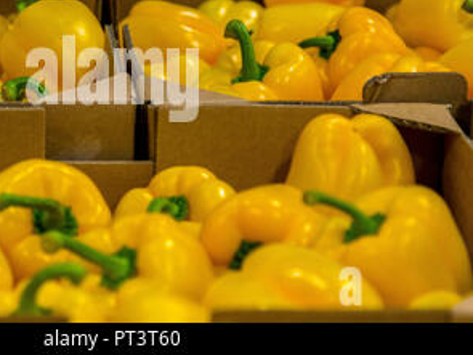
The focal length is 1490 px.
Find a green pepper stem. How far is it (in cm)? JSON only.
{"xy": [97, 257], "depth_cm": 82.1}
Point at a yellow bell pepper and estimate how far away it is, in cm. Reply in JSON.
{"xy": [289, 283], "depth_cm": 80.2}
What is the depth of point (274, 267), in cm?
81.1
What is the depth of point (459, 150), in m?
0.93
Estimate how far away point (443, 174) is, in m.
0.96
